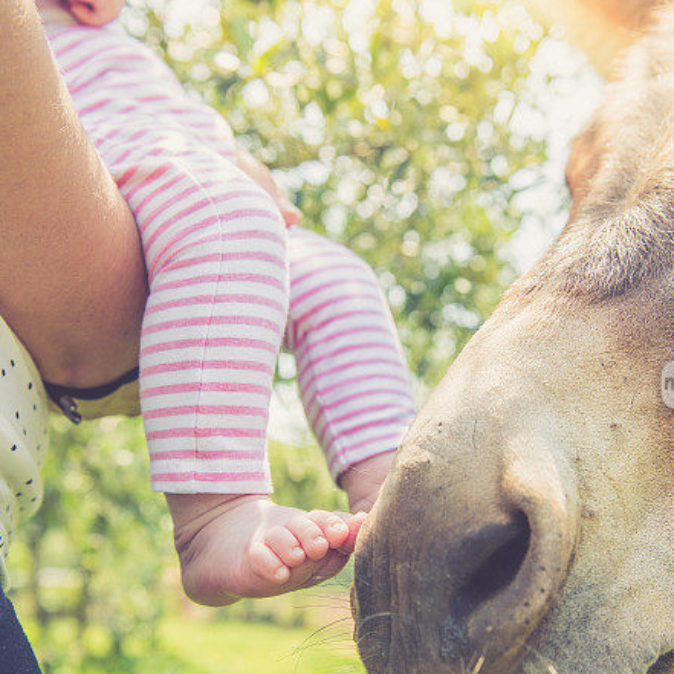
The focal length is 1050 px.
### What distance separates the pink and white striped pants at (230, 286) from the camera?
50.6 centimeters.

